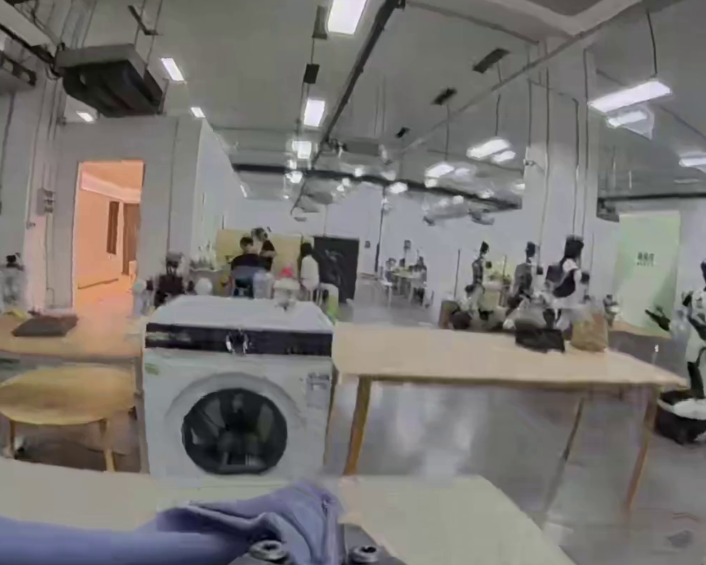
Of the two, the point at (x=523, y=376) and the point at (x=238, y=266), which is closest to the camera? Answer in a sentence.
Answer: That would be the point at (x=523, y=376).
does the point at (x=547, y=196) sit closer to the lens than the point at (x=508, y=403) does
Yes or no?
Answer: no
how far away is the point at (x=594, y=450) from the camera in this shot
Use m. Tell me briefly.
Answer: Roughly 2.32 m from the viewpoint.
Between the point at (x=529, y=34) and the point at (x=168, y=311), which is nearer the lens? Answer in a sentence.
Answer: The point at (x=168, y=311) is the nearer one.
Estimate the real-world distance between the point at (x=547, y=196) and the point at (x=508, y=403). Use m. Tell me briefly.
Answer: Looks like 3.86 m.
